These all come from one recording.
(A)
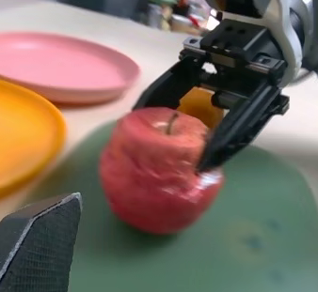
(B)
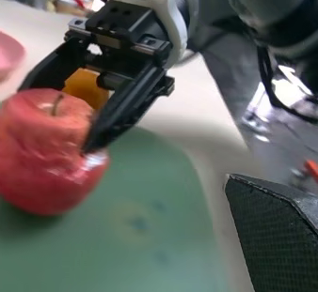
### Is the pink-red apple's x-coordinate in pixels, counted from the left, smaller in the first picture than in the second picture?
no

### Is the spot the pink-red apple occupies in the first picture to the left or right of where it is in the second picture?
right

